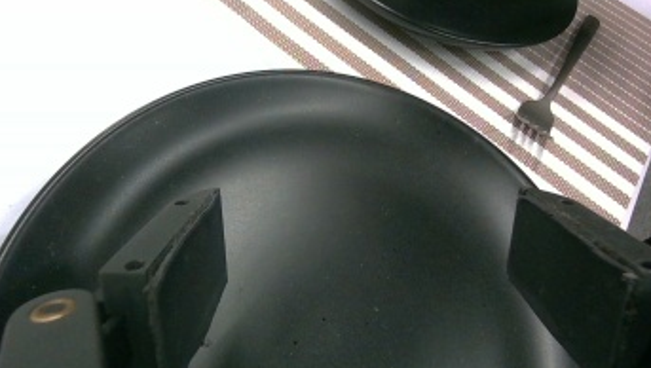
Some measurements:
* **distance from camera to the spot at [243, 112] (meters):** 0.177
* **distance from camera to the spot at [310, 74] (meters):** 0.188
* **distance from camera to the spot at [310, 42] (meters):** 0.248
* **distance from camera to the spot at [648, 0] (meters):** 0.374
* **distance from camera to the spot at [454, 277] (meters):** 0.171
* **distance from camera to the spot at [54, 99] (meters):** 0.191
